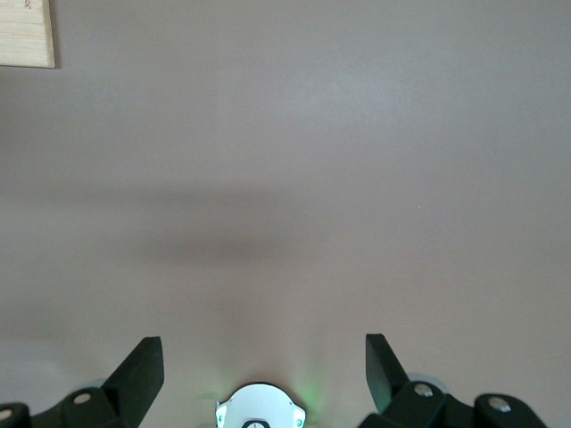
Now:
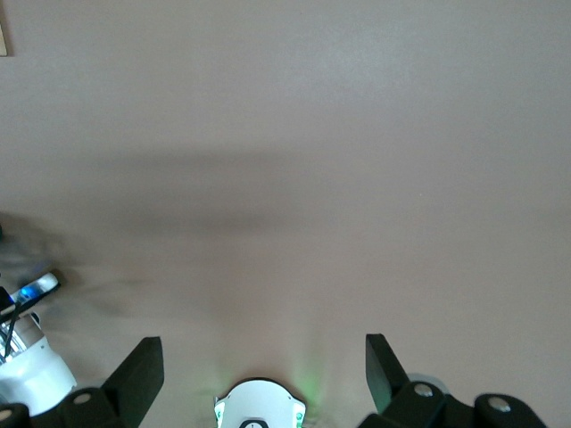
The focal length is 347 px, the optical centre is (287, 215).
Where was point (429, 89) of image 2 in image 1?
[428, 112]
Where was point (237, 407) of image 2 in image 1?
[239, 410]
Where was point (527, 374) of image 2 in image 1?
[520, 387]
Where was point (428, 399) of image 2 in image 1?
on the gripper
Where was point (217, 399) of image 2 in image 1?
[218, 404]
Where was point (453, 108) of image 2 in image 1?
[449, 129]
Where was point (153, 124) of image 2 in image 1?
[179, 133]
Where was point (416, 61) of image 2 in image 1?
[416, 88]
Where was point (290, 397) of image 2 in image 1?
[291, 402]
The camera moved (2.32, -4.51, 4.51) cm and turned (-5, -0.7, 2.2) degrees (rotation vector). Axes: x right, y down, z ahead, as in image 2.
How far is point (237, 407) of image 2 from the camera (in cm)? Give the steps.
Same point in image 1: (239, 410)
Lens distortion: small
Without the rotation = (239, 410) rotated by (5, 0.7, -2.2) degrees = (252, 373)
Shift in y = 373 − 407 = -34 px
Pixels from centre = 373 − 215 = 158 px
Depth = (focal length × move down − pixels from centre × move ahead) ÷ shift = (347 × (-4.51) − 158 × 4.51) ÷ (-34) = (-1564.97 − 712.58) ÷ (-34) = -2277.55 ÷ (-34) = 67.0 cm
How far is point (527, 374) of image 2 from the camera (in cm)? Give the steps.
Same point in image 1: (520, 387)
Lens distortion: small
Without the rotation = (520, 387) rotated by (5, 0.7, -2.2) degrees = (523, 343)
Shift in y = 343 − 374 = -31 px
Pixels from centre = 343 − 215 = 128 px
Depth = (focal length × move down − pixels from centre × move ahead) ÷ shift = (347 × (-4.51) − 128 × 4.51) ÷ (-31) = (-1564.97 − 577.28) ÷ (-31) = -2142.25 ÷ (-31) = 69.1 cm
